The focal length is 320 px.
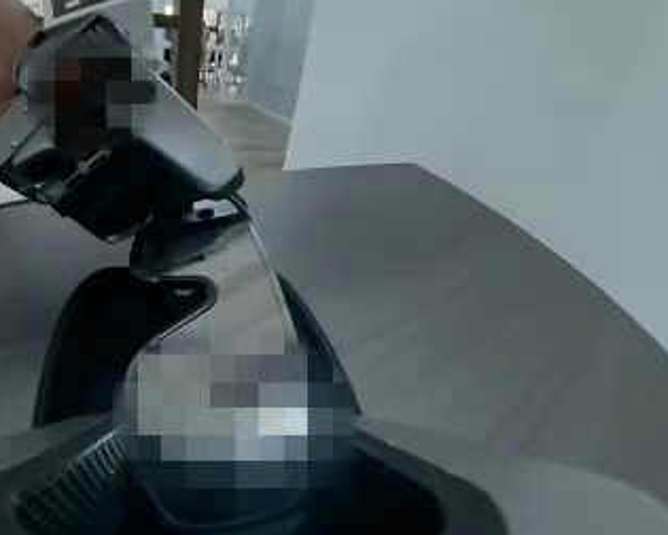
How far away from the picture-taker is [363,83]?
0.68 m

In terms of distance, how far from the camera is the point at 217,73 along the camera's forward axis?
4.02 m

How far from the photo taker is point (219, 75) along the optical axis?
13.222ft

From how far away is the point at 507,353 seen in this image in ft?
0.96

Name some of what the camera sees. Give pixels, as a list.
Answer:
- glasses (266, 287)
- open case (85, 336)

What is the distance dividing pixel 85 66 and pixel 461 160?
23.65 inches

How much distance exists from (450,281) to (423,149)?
0.38 m

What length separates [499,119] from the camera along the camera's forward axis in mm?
519

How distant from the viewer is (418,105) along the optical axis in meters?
0.61

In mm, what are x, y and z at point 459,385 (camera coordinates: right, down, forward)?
(97, 87, 247)

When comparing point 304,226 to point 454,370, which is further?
point 304,226

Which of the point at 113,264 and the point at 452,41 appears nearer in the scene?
the point at 113,264

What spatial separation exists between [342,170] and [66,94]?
1.344ft

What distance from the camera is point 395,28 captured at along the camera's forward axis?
0.58 metres

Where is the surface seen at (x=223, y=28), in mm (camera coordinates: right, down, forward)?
(-1284, -3303, 3593)

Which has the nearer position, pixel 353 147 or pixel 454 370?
pixel 454 370

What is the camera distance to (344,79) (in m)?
0.71

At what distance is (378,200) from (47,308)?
15.65 inches
